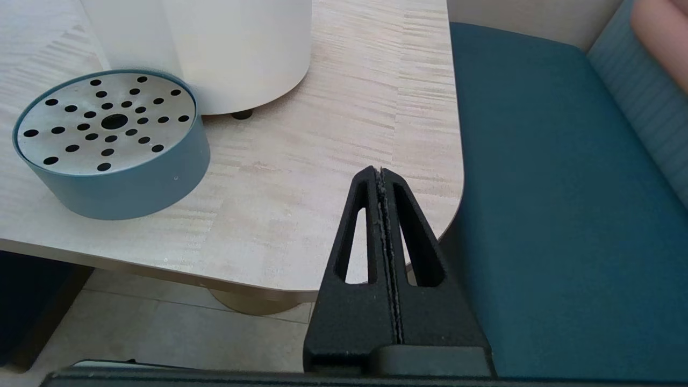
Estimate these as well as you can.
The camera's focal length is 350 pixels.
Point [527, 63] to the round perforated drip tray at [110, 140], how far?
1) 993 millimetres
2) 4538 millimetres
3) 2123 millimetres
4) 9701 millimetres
1) 993 millimetres
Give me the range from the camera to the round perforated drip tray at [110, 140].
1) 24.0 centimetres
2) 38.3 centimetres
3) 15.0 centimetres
1) 24.0 centimetres
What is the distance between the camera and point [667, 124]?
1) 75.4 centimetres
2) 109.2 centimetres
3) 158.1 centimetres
1) 75.4 centimetres
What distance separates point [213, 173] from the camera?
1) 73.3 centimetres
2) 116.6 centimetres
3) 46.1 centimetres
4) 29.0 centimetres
4) 29.0 centimetres
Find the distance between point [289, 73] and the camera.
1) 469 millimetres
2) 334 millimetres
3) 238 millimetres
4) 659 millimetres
2) 334 millimetres
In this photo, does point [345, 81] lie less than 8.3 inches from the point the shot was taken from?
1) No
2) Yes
1) No
